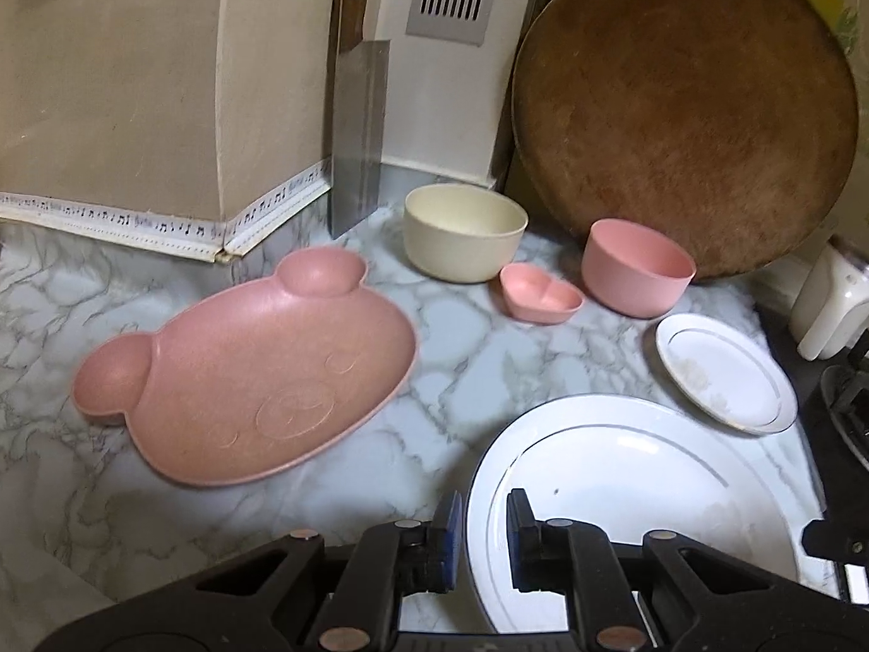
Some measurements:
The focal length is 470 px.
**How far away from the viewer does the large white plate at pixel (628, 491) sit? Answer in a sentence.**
Looking through the camera, the large white plate at pixel (628, 491) is about 280mm away.

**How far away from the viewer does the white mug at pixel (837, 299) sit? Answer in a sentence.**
Looking through the camera, the white mug at pixel (837, 299) is about 390mm away.

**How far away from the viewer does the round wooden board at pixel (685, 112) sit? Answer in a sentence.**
Looking through the camera, the round wooden board at pixel (685, 112) is about 374mm away.

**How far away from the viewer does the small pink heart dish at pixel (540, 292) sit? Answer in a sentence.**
Looking through the camera, the small pink heart dish at pixel (540, 292) is about 426mm away.

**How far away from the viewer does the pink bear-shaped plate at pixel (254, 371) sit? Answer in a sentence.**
Looking through the camera, the pink bear-shaped plate at pixel (254, 371) is about 291mm away.

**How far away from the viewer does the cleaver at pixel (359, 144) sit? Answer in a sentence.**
Looking through the camera, the cleaver at pixel (359, 144) is about 408mm away.

